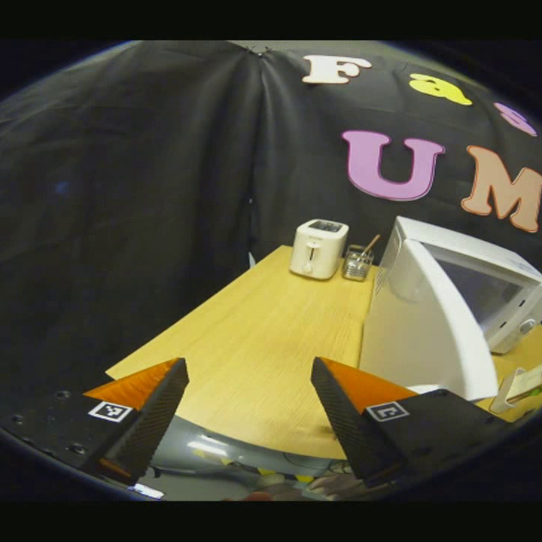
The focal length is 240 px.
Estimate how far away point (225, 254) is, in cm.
83.4
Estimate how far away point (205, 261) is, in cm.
76.2
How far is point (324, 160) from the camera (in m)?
0.679
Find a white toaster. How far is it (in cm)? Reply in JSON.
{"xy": [318, 248], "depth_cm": 59.9}
